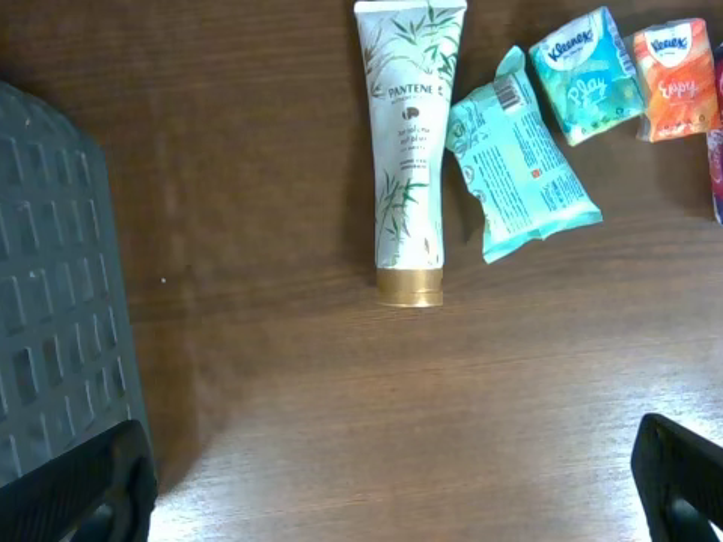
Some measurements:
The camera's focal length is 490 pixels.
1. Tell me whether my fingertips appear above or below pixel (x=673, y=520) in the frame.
Above.
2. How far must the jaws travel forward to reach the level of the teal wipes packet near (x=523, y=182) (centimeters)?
25.0
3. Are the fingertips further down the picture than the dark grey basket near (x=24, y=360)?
Yep.
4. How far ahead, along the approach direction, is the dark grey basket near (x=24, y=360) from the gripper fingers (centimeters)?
12.7
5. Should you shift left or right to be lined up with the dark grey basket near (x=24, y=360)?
left
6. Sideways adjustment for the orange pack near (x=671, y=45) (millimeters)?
right 186
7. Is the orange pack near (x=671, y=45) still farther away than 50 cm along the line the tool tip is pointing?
Nope.
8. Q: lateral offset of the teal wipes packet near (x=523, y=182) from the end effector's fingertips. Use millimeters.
right 85
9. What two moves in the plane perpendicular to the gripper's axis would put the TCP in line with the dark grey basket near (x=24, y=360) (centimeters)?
left 18.6 and down 7.5
